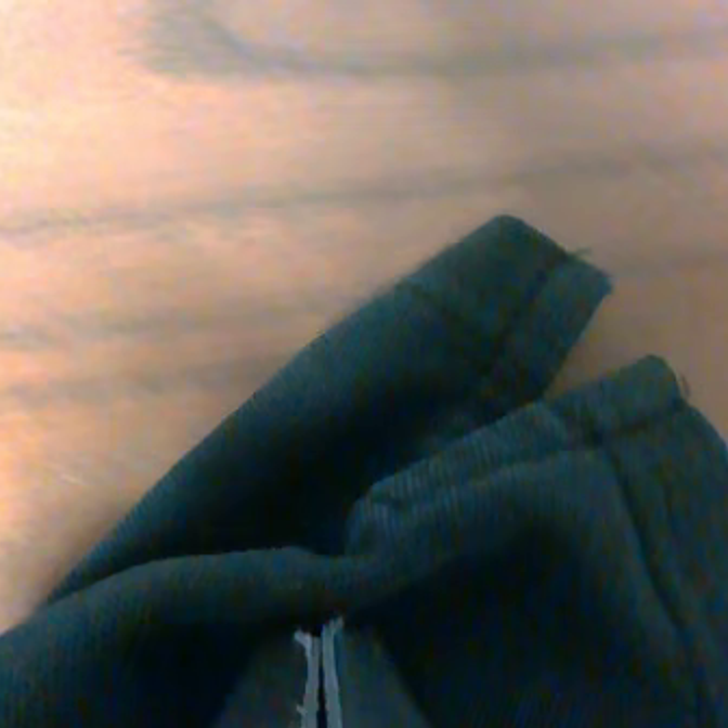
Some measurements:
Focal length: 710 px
How far does the hand have to reach forward to get level with the fabric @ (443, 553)? Answer: Around 8 mm
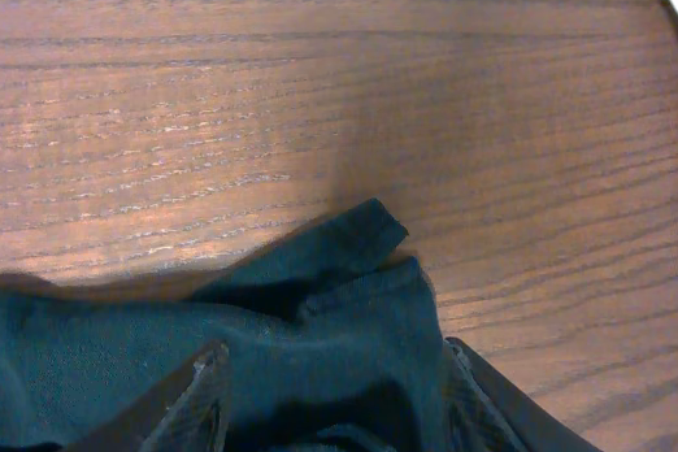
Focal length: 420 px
How far does the hand have to reach forward to get level with the dark cloth @ (351, 381)? Answer: Around 50 mm
